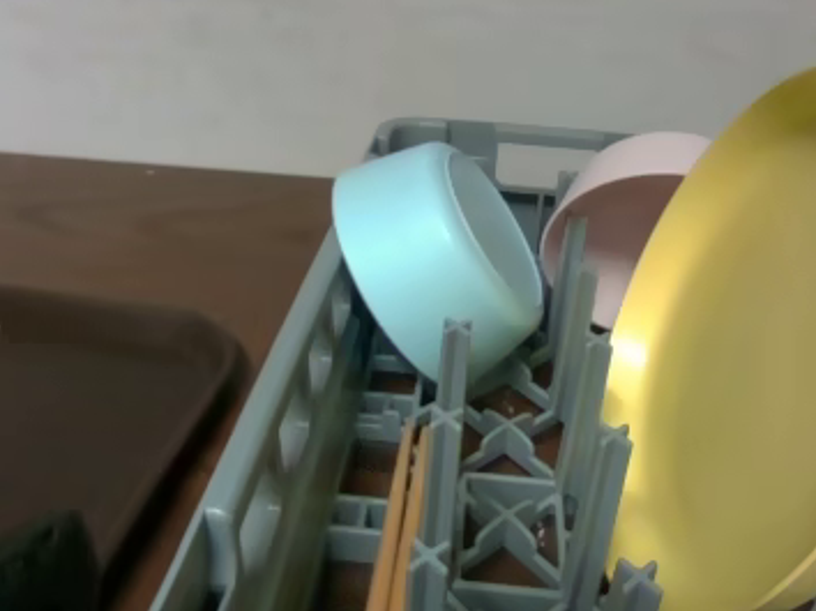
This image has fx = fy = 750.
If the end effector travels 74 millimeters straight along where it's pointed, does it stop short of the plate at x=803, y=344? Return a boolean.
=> True
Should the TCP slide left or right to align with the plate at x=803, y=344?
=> Right
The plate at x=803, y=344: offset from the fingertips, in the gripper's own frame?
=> Right: 111 millimeters / down: 42 millimeters / forward: 137 millimeters
